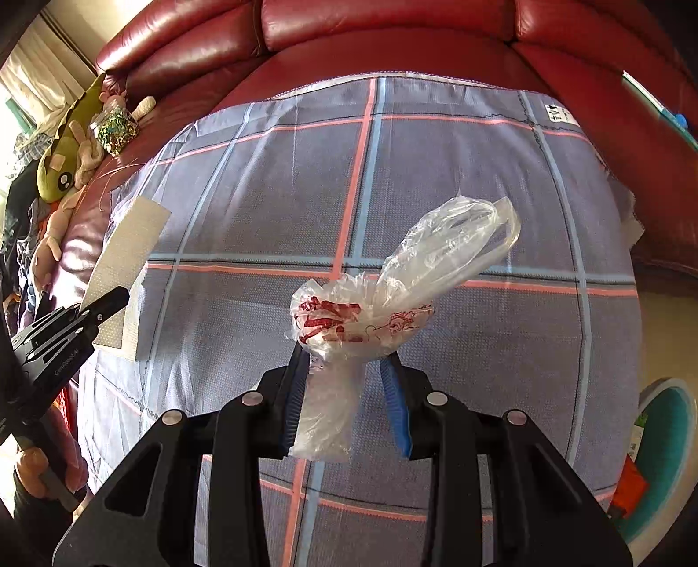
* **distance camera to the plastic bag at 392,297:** 0.10 m
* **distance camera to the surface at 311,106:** 0.26 m
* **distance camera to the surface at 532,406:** 0.12 m
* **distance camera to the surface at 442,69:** 0.33 m
